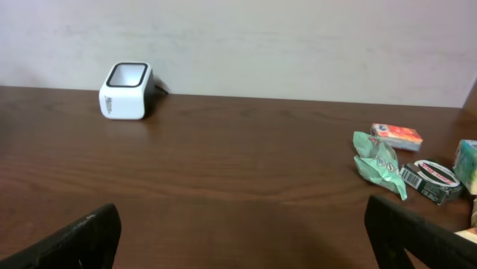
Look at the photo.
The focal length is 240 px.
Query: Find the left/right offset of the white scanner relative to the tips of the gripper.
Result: Left 214 millimetres.
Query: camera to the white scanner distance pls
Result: Approx. 470 millimetres.
